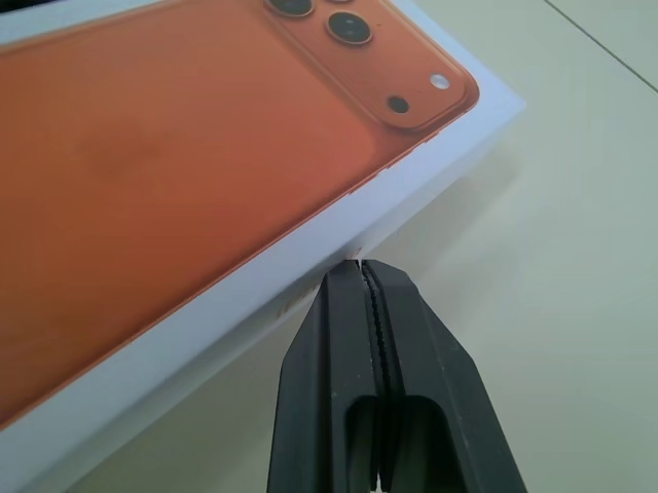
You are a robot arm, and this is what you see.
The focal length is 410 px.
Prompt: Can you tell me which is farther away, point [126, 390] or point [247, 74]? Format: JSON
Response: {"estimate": "point [247, 74]"}

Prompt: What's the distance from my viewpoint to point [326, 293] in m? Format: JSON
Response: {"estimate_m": 0.081}

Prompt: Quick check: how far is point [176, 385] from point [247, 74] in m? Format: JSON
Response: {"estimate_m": 0.078}

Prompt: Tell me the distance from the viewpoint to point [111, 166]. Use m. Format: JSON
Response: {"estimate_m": 0.087}

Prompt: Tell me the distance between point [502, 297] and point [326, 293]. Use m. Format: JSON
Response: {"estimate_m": 0.081}

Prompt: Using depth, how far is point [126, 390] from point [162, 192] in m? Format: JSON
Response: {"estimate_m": 0.041}

